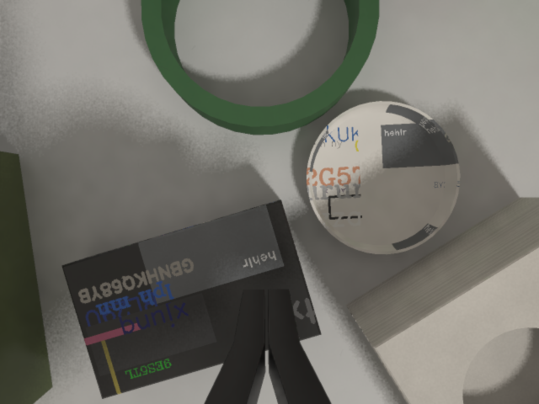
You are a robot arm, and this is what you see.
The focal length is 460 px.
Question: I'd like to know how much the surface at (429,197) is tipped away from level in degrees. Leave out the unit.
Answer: 0

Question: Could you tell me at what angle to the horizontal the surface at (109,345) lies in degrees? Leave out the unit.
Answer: 0

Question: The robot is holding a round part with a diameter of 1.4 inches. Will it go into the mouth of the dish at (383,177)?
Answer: Yes.

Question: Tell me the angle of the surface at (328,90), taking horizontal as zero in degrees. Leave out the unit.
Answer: 0

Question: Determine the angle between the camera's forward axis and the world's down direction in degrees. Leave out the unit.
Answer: 1

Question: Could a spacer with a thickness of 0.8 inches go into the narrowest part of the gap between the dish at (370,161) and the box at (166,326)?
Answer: No.

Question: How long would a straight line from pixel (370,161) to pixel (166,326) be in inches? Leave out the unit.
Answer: 4.2

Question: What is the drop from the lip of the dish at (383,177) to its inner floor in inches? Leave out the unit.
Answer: 0.3

